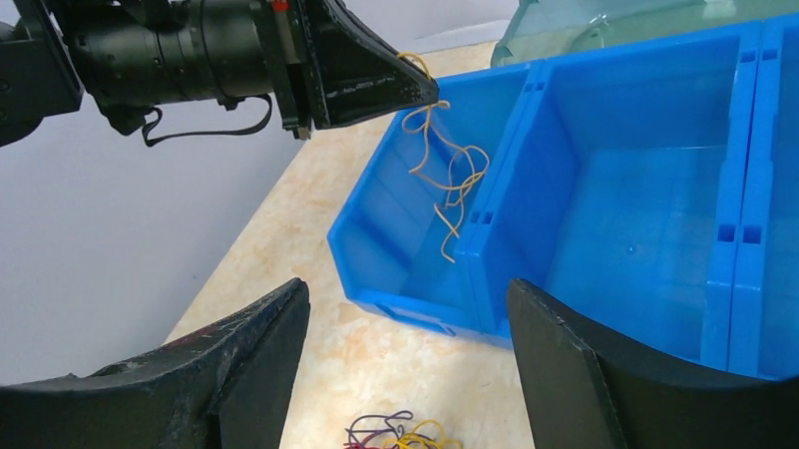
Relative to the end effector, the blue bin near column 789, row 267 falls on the right.
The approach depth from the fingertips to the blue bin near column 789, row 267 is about 3.4 inches.
